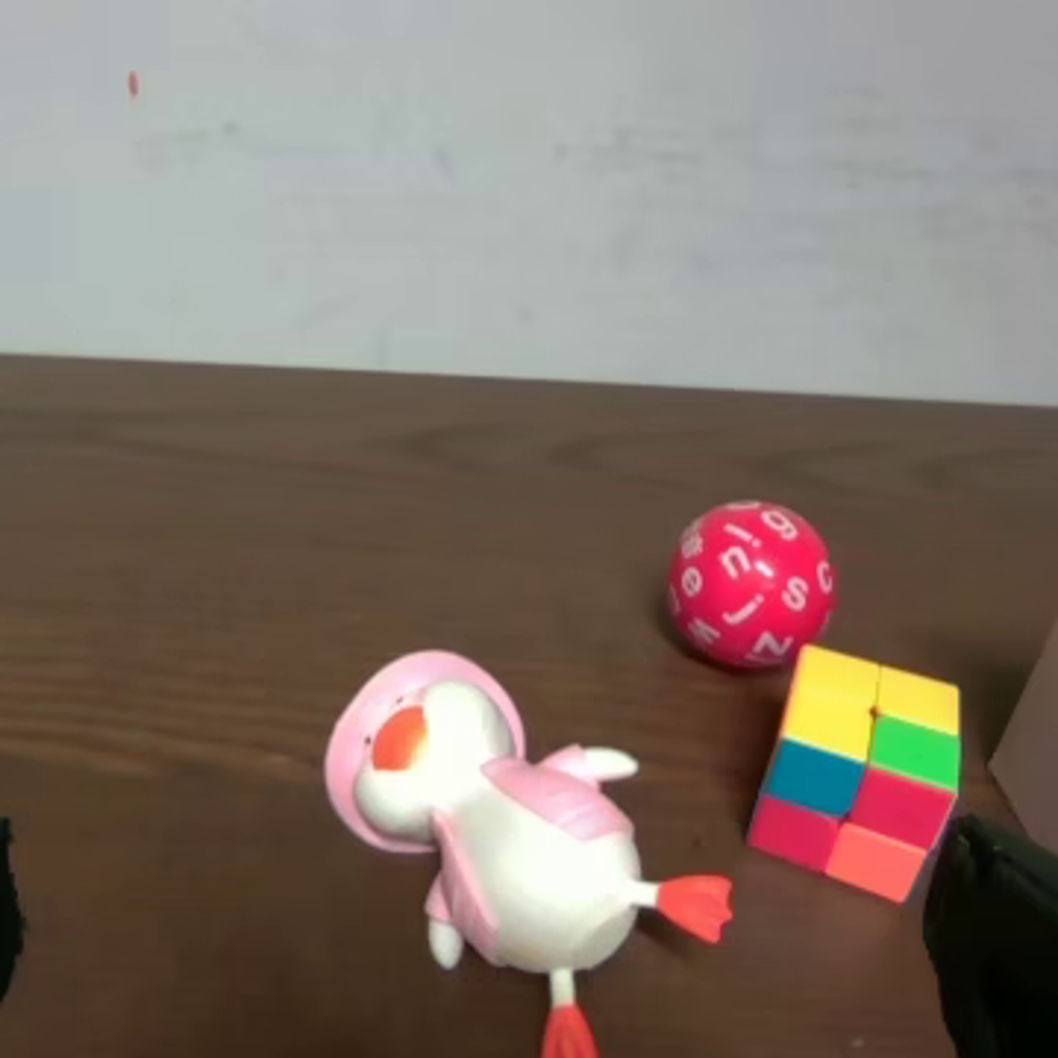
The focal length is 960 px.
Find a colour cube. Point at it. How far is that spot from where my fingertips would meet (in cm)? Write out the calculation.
Where the fingertips would meet: pixel (451, 869), depth ≈ 9.5 cm
Colour cube: pixel (853, 806), depth ≈ 27.8 cm
Forward = object depth − fingertip depth = 27.8 − 9.5 = 18.3 cm
Right of the fingertips ≈ 11.6 cm
Down from the fingertips ≈ 4.7 cm
Distance = √(forward² + right² + down²) = √(18.3² + 11.6² + 4.7²) = 22.2 cm
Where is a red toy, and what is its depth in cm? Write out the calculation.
Location: (750, 577)
Edges: (671, 584), (833, 584)
Size in the image = 833 − 671 = 162 px
Physical size ≈ 5.8 cm
Distance from the camera = focal length × physical size ÷ size in the image = 960 × 5.8 ÷ 162 = 34.4 cm
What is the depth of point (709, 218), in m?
0.552
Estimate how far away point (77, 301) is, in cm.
58.6
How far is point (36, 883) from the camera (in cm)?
28.2
